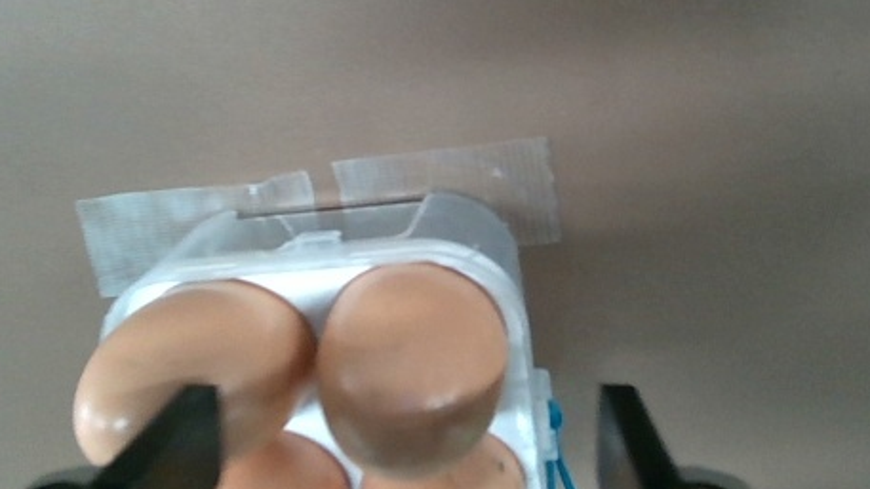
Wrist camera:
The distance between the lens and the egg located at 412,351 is 15 centimeters.
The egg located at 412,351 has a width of 4 centimeters.
